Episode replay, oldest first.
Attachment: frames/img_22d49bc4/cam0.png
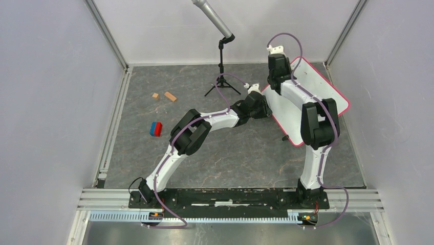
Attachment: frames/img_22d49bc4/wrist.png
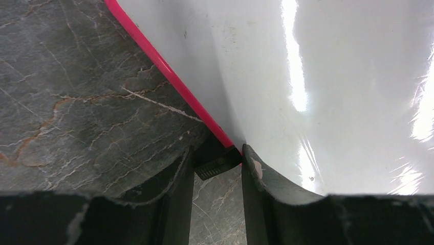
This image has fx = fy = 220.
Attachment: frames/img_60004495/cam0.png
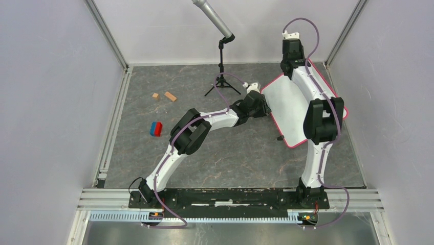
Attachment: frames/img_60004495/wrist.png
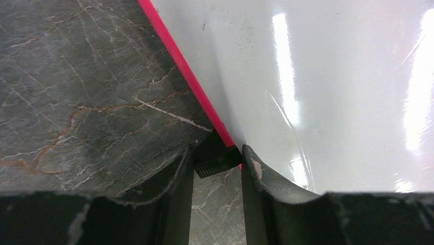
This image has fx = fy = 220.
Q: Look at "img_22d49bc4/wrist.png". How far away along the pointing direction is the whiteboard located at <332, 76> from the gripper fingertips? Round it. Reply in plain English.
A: About 6 cm along the axis.
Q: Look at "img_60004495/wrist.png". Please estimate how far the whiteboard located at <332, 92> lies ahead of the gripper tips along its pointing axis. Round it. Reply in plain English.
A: About 5 cm, forward only.
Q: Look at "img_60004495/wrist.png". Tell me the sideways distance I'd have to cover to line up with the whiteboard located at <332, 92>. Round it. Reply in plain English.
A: Around 9 cm to the right.
